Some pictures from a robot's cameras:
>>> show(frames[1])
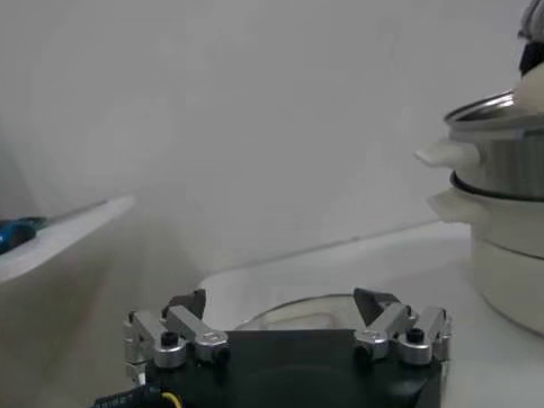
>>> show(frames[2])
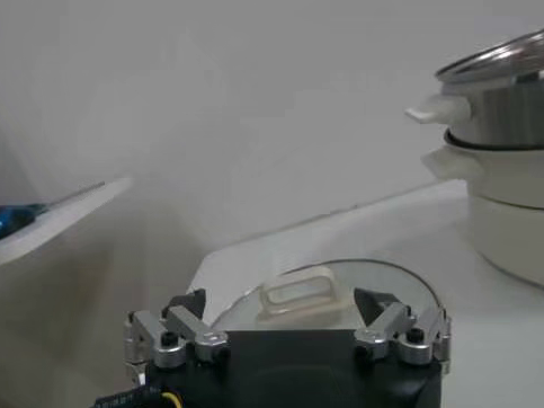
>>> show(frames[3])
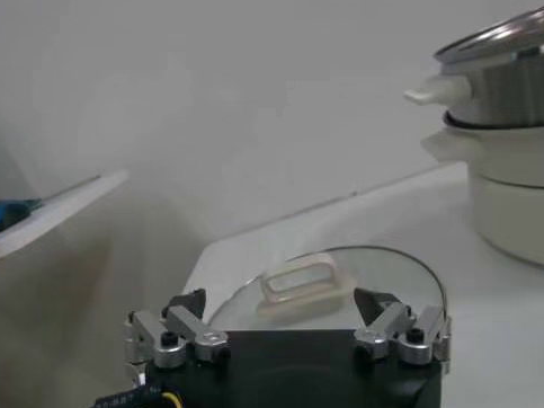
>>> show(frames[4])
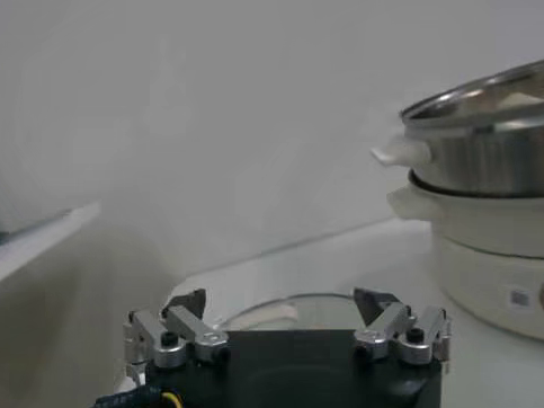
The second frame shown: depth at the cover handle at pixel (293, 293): 17.8 in.
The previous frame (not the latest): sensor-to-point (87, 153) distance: 29.3 in.
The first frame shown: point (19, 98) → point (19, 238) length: 16.9 in.
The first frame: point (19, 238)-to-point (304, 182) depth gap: 10.6 in.
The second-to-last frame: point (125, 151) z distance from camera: 29.0 in.
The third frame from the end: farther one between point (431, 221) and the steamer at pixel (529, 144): Point (431, 221).
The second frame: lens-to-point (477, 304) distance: 14.7 in.
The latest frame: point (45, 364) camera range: 32.6 in.
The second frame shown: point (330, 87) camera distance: 26.8 in.
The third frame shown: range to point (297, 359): 5.9 in.
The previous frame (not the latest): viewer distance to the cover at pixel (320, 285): 16.2 in.
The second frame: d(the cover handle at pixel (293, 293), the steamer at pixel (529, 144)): 11.2 in.
